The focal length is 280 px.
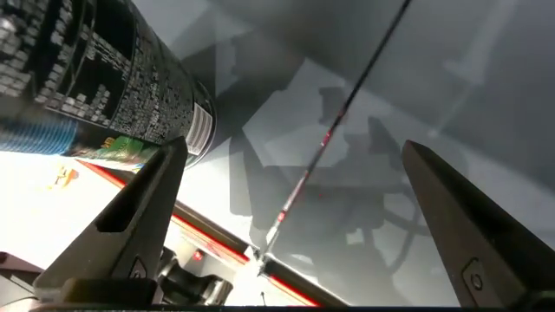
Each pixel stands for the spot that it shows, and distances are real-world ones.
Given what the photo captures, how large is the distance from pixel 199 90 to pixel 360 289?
0.158m

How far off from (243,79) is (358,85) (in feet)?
0.270

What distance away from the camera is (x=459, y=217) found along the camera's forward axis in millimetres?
84

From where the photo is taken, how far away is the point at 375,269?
0.184m

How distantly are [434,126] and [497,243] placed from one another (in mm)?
145

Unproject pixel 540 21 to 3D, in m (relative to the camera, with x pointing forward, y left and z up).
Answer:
(0.209, -0.195, 0.098)

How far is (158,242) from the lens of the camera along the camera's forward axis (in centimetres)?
9.1

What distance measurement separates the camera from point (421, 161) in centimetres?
10.6

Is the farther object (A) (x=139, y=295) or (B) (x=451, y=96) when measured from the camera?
(B) (x=451, y=96)

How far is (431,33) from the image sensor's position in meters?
0.208

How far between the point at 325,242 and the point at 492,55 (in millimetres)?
181

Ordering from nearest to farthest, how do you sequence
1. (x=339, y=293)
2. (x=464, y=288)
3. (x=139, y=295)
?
1. (x=139, y=295)
2. (x=464, y=288)
3. (x=339, y=293)

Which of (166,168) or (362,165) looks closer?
(166,168)

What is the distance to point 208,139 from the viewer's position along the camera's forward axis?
7.26 inches

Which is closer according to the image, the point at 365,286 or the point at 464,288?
the point at 464,288

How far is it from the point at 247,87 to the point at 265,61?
2.3 centimetres

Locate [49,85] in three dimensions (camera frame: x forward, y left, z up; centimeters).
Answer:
(6.6, 5.3, 1.6)

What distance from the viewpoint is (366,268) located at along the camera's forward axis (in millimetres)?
184

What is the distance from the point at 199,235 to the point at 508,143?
22.3 centimetres

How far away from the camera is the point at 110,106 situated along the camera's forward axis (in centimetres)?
8.5

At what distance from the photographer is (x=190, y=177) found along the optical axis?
192mm

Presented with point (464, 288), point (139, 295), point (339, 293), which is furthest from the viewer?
point (339, 293)

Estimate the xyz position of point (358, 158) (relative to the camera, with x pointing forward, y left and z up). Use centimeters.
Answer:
(19.5, -5.6, -0.3)
